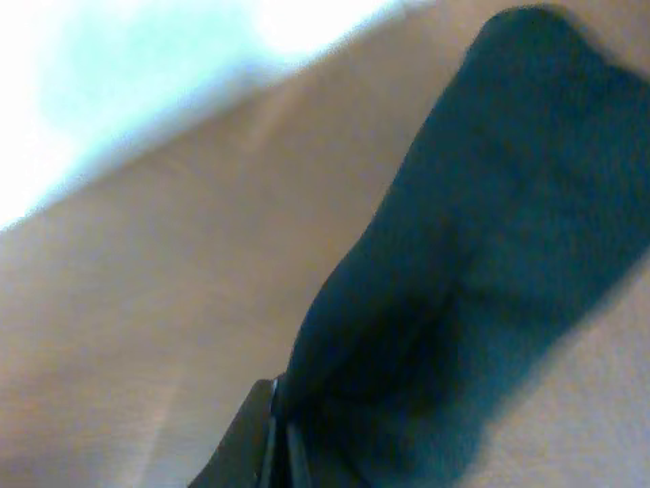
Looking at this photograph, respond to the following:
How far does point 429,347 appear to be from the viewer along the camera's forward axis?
0.549ft

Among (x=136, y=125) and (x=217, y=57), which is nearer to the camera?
(x=217, y=57)

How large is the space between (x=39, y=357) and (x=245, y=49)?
0.704 feet

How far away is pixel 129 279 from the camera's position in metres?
0.23

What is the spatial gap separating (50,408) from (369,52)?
259 millimetres

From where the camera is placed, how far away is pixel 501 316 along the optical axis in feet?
0.53

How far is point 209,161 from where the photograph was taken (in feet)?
0.71

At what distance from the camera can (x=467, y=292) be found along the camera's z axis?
165mm

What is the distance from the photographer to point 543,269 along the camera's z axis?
0.16 meters

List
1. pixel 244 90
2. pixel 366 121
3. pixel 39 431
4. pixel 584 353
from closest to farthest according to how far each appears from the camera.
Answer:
pixel 584 353, pixel 366 121, pixel 244 90, pixel 39 431

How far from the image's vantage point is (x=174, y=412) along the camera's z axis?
210 mm

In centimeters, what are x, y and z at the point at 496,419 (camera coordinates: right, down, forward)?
(5.9, 6.1, 15.9)

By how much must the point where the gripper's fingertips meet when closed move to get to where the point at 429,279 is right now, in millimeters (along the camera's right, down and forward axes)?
(49, -21, 76)

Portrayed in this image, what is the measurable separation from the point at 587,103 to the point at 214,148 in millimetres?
156

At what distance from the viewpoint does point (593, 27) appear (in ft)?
0.53

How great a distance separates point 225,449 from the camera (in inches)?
2.47

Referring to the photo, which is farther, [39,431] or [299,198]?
[39,431]

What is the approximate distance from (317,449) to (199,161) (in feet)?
0.60

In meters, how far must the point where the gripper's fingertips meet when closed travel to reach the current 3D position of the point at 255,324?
0.11

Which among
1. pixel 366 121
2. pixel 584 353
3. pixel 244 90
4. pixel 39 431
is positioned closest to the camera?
pixel 584 353

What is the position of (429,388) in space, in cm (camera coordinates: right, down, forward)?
(3.8, 5.3, 16.6)

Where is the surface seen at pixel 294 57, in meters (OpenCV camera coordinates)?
(-0.015, -0.088, 0.206)

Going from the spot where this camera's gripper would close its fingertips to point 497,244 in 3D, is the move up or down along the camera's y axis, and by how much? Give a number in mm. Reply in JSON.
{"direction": "up", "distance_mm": 34}

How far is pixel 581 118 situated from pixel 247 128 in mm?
137

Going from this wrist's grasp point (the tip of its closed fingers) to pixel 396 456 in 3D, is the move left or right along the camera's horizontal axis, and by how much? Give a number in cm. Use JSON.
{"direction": "right", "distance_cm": 3.6}

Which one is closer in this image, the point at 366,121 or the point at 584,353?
the point at 584,353

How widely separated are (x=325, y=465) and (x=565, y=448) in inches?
5.04
